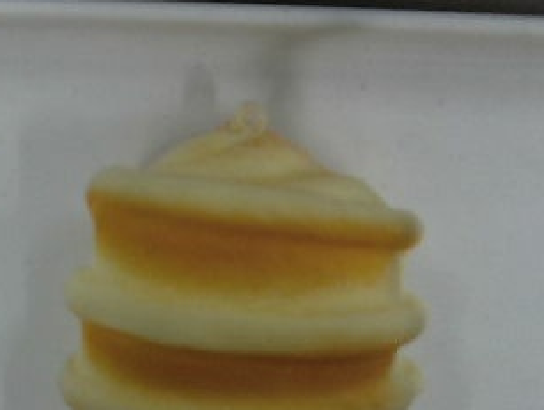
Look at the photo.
How far is the surface at x=172, y=300 from where the picture was taken? Round it.
About 0.13 m.
How far is the surface at x=121, y=222 from where the picture was taken? Round it.
About 0.13 m.
How far is the surface at x=520, y=36 from where the picture was taken? Round it.
About 0.16 m.
How far is the surface at x=147, y=110 from where the picture was taken? Round it.
About 0.16 m.
